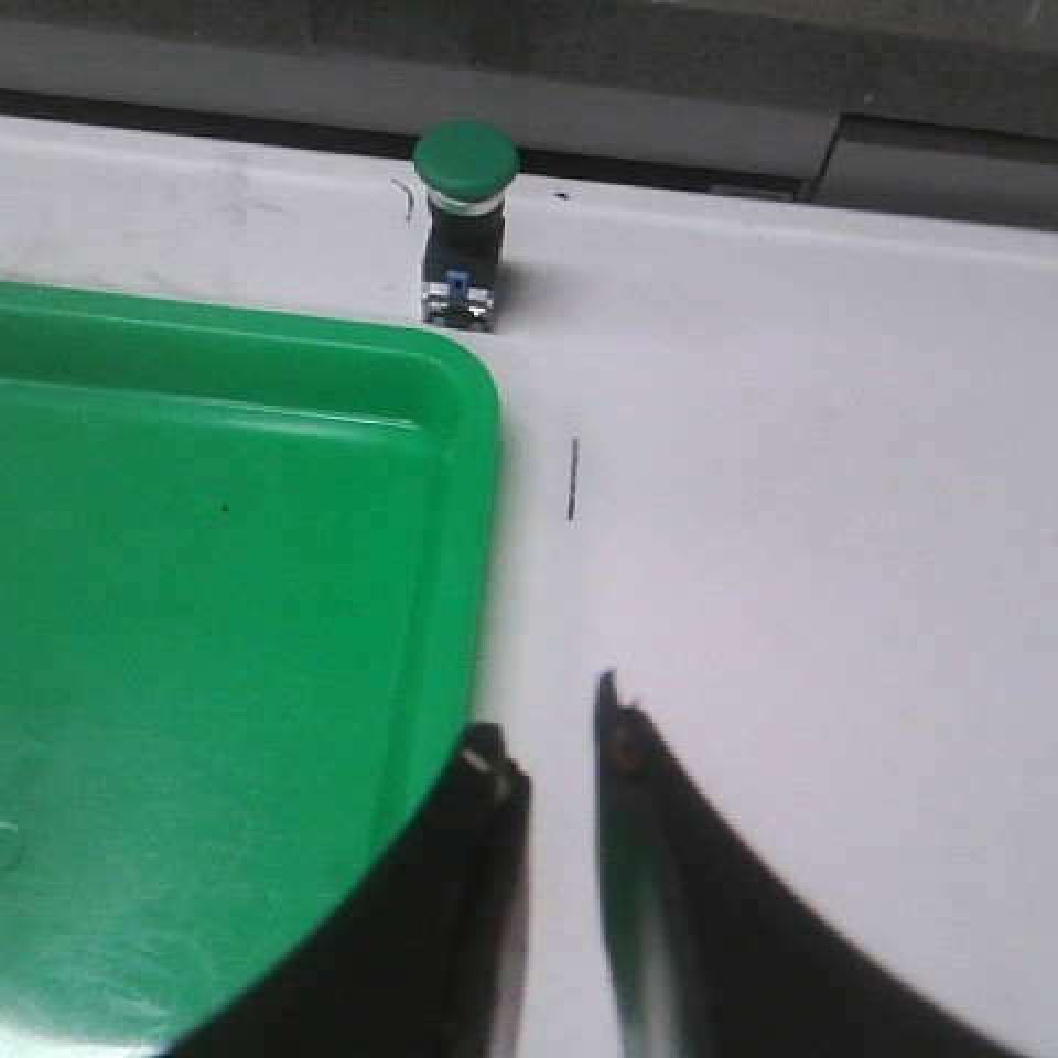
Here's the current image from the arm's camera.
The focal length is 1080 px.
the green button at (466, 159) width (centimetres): 3.7
